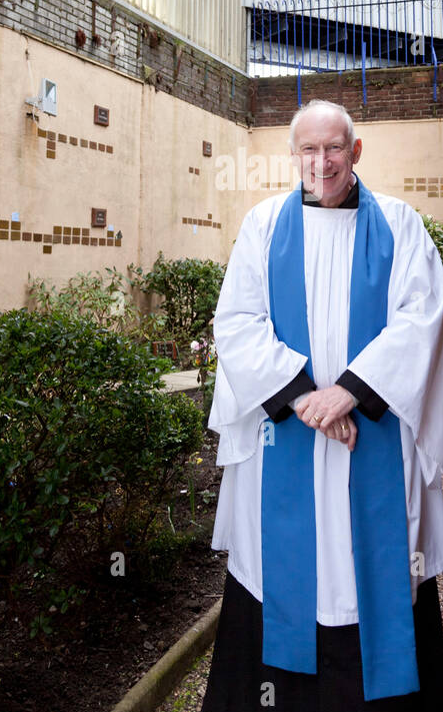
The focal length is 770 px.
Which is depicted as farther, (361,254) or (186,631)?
(186,631)

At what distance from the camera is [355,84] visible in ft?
43.2

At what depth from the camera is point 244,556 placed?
270 cm

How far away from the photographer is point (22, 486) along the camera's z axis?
8.89 ft

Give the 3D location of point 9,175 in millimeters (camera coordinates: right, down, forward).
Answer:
(-2264, -1934, 8217)

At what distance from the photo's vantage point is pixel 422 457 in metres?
2.59

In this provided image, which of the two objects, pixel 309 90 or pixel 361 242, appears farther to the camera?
pixel 309 90

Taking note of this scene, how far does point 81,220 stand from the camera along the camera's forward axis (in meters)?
9.56

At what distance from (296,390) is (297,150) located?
804 mm

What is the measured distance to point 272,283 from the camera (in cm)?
265

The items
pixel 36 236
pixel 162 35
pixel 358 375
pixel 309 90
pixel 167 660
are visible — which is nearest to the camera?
pixel 358 375

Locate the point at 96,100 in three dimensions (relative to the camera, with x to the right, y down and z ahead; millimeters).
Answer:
(-1608, -3263, 9626)

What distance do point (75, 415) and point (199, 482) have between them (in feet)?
8.71

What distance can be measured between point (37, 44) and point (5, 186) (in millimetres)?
1747

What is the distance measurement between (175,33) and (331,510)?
10.8m

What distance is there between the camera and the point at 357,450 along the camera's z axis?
8.27 feet

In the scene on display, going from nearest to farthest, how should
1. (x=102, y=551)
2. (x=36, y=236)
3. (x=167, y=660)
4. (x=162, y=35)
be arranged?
(x=167, y=660) → (x=102, y=551) → (x=36, y=236) → (x=162, y=35)

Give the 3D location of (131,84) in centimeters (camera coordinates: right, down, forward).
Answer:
(-126, -376, 1039)

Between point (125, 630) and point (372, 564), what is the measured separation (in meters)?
1.33

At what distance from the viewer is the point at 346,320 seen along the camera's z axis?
8.39 feet

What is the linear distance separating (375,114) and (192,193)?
364cm

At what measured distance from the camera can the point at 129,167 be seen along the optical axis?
10501mm

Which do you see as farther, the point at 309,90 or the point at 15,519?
the point at 309,90
